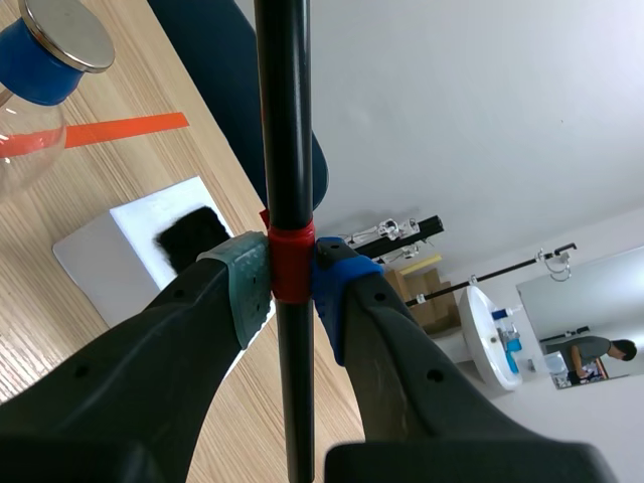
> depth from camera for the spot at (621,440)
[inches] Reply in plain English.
In this image, the depth of the spot at (621,440) is roughly 78 in.
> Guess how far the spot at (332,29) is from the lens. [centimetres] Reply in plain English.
The z-distance from the camera to the spot at (332,29) is 122 cm.
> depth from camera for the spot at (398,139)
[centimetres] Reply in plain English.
The spot at (398,139) lies at roughly 161 cm from the camera.
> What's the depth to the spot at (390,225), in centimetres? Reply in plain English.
Along the camera's viewing axis, the spot at (390,225) is 183 cm out.
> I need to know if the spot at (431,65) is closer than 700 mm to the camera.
Nope.
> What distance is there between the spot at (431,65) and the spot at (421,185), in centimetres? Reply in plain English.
Taking depth into account, the spot at (431,65) and the spot at (421,185) are 62 cm apart.
